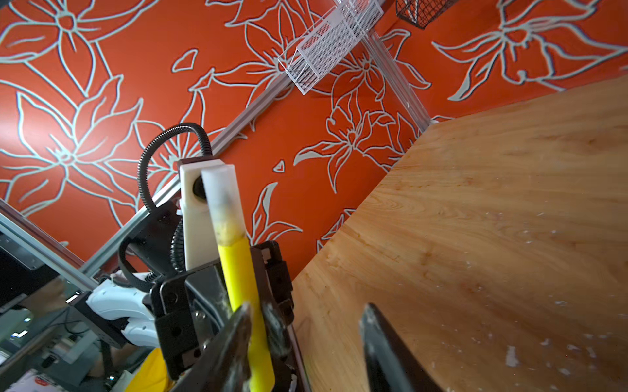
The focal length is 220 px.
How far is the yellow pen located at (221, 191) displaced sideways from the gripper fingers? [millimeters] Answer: left by 40
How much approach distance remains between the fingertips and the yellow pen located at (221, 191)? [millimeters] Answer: 33
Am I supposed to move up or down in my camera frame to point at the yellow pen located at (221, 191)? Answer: up
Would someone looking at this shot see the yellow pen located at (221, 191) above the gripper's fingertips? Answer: yes
